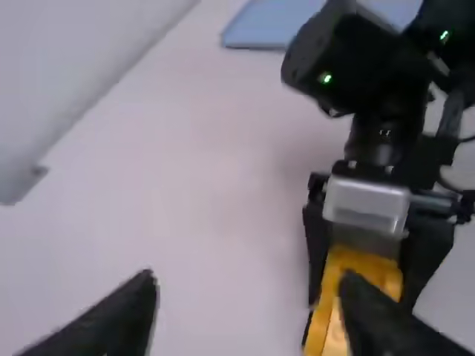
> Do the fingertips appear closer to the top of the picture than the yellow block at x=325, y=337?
yes
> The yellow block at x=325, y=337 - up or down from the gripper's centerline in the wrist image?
down
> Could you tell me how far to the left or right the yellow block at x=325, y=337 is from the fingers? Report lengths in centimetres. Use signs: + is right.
5.3
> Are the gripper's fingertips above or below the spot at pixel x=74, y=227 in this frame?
below
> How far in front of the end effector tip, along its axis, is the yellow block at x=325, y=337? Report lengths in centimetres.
5.5
